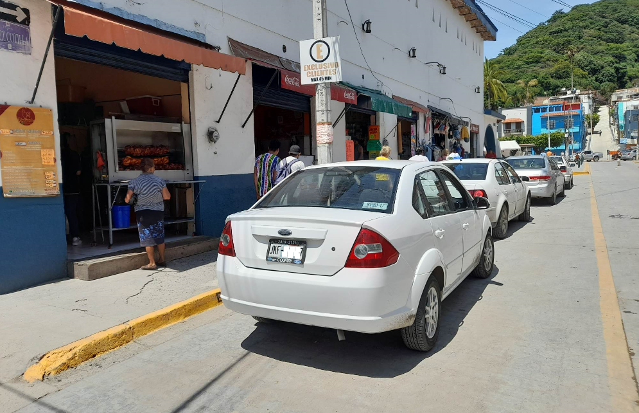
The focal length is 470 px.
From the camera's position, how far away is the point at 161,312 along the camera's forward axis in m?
4.98

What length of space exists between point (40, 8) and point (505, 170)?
29.3ft

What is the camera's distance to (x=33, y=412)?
10.8 feet

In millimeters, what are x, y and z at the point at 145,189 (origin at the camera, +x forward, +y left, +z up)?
(6527, 2405, 235)

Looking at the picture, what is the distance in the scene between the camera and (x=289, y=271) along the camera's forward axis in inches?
146

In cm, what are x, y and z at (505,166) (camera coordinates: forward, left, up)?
(1080, -426, 92)

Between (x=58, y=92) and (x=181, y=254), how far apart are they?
16.2 ft

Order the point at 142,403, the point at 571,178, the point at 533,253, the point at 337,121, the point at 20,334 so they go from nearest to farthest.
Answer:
1. the point at 142,403
2. the point at 20,334
3. the point at 533,253
4. the point at 337,121
5. the point at 571,178

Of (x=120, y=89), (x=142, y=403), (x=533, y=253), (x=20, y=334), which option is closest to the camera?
(x=142, y=403)

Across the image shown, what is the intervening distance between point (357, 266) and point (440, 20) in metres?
21.2

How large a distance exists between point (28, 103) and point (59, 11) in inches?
48.8

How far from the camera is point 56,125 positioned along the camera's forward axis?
6.19 m

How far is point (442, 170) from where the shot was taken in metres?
5.27

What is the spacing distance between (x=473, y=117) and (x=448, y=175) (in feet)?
82.1

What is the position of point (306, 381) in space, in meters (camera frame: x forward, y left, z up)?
(3.62, 0.10, -1.34)

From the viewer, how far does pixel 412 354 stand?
13.3 feet

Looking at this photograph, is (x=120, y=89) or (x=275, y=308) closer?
(x=275, y=308)

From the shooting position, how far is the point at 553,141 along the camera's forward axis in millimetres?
73125

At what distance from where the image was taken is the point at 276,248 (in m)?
3.80

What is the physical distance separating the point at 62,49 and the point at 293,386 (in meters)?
5.51

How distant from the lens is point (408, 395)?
11.0 feet

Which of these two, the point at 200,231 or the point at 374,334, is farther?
the point at 200,231

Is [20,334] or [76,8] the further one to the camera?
[76,8]
